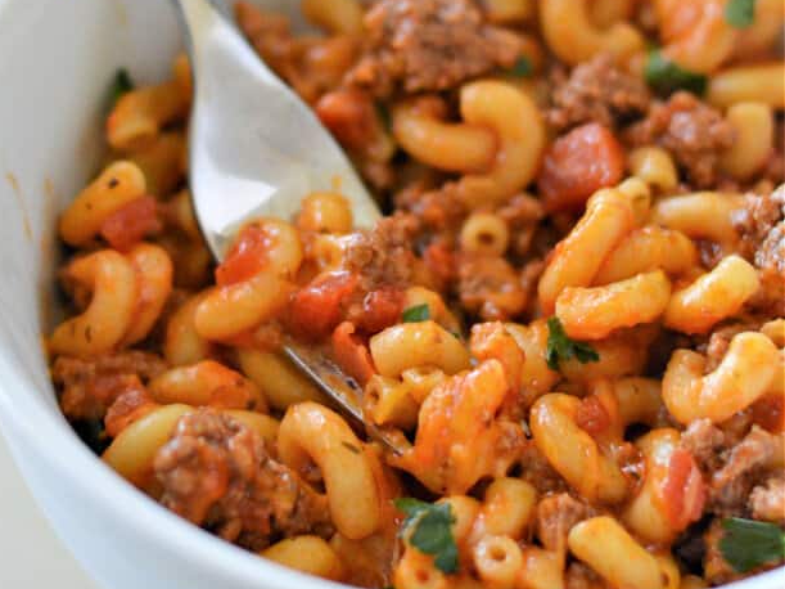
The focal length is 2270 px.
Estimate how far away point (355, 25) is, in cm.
40.6
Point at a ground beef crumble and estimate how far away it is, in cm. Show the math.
Location: (235, 482)
Edges: (167, 443), (328, 533)
Size in pixels = sqrt((328 - 167)**2 + (533 - 443)**2) = 184 px
Physical size ~ 2.6 cm
Distance = focal length * physical size / size in pixels = 2270 * 2.6 / 184 = 32.1 cm
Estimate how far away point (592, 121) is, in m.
0.387
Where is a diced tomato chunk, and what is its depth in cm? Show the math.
Location: (580, 166)
Edges: (544, 199), (614, 135)
Size in pixels = sqrt((614 - 544)**2 + (199 - 135)**2) = 95 px
Physical size ~ 1.6 cm
Distance = focal length * physical size / size in pixels = 2270 * 1.6 / 95 = 38.2 cm
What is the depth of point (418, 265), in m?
0.367
